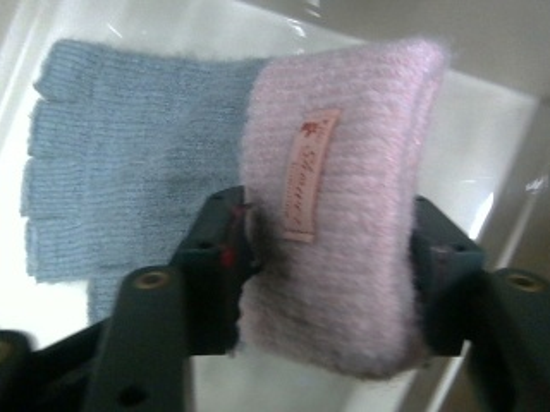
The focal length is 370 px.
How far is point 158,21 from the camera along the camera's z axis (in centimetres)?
16.0

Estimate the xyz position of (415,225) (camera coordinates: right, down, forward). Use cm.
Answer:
(3.0, 0.4, 8.0)

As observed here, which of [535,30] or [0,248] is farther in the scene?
[0,248]

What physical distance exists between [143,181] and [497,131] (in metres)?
0.13

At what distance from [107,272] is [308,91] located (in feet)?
0.33

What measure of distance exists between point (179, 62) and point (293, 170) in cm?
9.0

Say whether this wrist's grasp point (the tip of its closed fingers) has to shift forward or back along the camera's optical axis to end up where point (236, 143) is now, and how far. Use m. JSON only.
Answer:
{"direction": "forward", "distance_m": 0.021}

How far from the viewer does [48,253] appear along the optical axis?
14.6 cm

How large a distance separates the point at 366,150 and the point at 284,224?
2.6 centimetres

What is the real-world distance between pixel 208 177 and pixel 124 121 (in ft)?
0.14

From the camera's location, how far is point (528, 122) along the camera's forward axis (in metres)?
0.12

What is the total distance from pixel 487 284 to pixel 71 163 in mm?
146

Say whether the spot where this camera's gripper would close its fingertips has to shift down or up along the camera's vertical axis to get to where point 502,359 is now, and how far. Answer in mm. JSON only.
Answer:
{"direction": "down", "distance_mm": 17}

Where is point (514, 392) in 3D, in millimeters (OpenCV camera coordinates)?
(37, 29, 56)

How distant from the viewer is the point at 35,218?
14.8cm

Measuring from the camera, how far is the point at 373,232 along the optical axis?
0.08 meters

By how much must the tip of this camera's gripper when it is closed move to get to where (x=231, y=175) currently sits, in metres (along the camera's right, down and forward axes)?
(-0.026, -0.018, 0.015)

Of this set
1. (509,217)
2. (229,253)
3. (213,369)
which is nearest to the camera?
(229,253)

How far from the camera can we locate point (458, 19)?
134 millimetres

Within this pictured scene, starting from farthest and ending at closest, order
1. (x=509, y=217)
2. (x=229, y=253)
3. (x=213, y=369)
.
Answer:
(x=213, y=369)
(x=509, y=217)
(x=229, y=253)

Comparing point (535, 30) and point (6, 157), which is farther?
point (6, 157)

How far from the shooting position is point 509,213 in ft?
0.41

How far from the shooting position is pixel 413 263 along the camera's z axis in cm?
7.8

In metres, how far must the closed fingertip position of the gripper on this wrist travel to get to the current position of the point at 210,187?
0.04

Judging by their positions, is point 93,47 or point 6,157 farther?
point 6,157

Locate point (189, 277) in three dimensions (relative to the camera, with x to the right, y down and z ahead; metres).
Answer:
(-0.017, 0.014, 0.074)

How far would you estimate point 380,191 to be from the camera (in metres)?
0.08
